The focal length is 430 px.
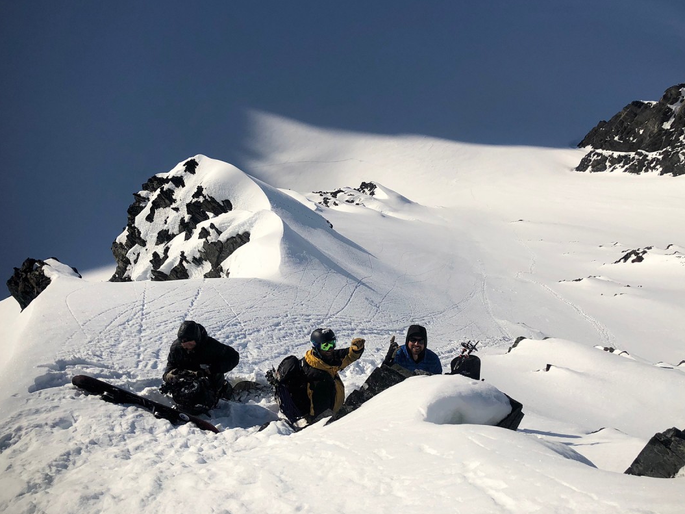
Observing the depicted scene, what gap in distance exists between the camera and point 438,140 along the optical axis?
72.0 m

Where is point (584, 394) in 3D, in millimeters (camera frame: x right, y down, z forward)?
(4196, 2387, 7541)

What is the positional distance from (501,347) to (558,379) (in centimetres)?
487

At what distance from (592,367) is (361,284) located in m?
8.21

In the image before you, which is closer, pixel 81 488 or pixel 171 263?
pixel 81 488

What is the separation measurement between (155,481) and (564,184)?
5672 cm

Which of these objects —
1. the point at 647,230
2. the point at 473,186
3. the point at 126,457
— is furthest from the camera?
the point at 473,186

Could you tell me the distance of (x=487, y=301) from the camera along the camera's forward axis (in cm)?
1777

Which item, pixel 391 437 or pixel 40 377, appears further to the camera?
pixel 40 377

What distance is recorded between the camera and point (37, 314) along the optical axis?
306 inches

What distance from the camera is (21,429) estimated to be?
161 inches

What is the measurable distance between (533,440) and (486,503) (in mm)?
1023

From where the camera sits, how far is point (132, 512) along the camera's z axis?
9.14ft

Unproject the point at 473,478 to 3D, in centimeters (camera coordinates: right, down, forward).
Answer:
(77, 130, 255)

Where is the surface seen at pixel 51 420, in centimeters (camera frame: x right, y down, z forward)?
(-292, 164, 427)

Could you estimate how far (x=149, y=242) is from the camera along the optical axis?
30.4 metres

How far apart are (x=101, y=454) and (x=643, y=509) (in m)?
3.99

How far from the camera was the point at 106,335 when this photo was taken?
7309mm

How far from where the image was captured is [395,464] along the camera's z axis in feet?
9.49

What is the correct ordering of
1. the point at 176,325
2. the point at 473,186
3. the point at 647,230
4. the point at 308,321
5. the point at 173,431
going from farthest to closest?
the point at 473,186 > the point at 647,230 > the point at 308,321 > the point at 176,325 > the point at 173,431

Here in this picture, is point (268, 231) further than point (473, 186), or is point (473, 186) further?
point (473, 186)

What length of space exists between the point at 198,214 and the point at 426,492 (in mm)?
24886

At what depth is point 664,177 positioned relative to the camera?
48441mm
